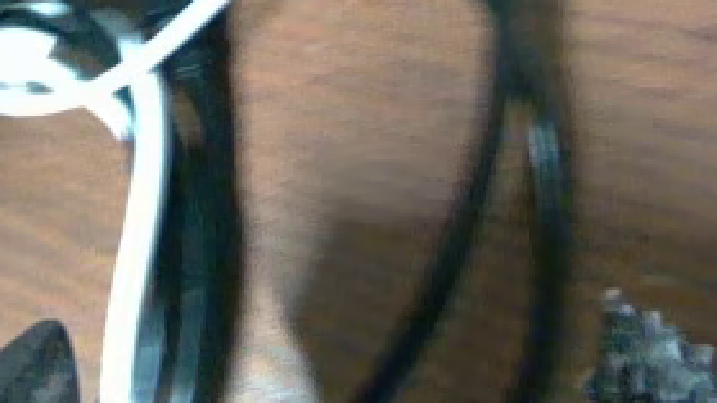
Please compare the point at <65, 275> and the point at <641, 37> and say which is nearer to the camera. Answer in a sentence. Answer: Out of the point at <65, 275> and the point at <641, 37>, closest to the camera is the point at <641, 37>.
If I drew a straight line from the point at <355, 57> to the point at <155, 401>, how long would it be? Answer in a sentence. Answer: The distance separating the point at <355, 57> and the point at <155, 401> is roughly 2.5 inches.
How distant is the point at <65, 275> from the point at <618, 139>? Answer in a sentence. Answer: The straight-line distance between the point at <618, 139> and the point at <65, 275> is 3.8 inches.
What's the straight distance from the point at <371, 134> over to the point at <50, 317>? Answer in a sentence. Answer: The real-world distance between the point at <371, 134> and the point at <50, 317> is approximately 2.6 inches.
What's the depth to the point at <50, 317>? Answer in a sentence. Answer: In camera coordinates, the point at <50, 317> has a depth of 5.8 inches.
Does the point at <371, 134> fall at a range of less than 3.8 inches from the camera? Yes or no? Answer: No
